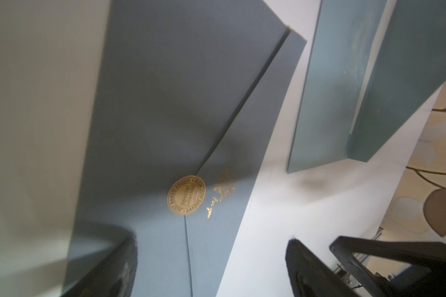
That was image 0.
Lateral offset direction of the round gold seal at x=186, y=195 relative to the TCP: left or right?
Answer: Left.
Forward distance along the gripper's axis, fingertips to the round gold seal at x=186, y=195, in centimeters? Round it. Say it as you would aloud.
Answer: Two centimetres.
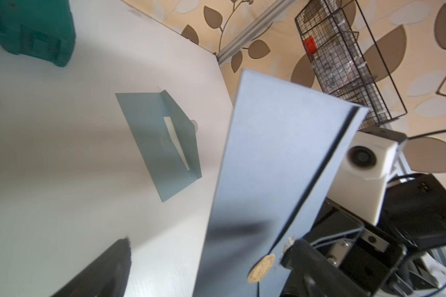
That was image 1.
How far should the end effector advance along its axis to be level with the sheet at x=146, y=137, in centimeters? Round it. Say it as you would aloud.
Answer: Twenty-six centimetres.
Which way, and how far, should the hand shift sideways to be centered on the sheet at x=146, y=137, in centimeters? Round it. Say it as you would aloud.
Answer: Left: thirteen centimetres.
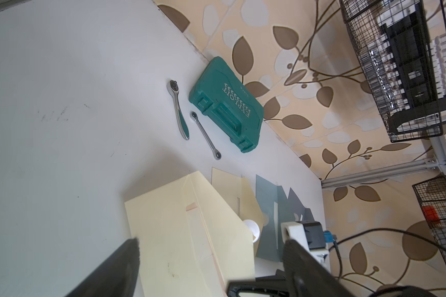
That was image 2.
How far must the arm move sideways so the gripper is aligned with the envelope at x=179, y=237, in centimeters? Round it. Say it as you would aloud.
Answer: Left: five centimetres.
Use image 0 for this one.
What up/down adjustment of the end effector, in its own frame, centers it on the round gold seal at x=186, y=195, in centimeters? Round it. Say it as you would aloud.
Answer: Up: two centimetres.
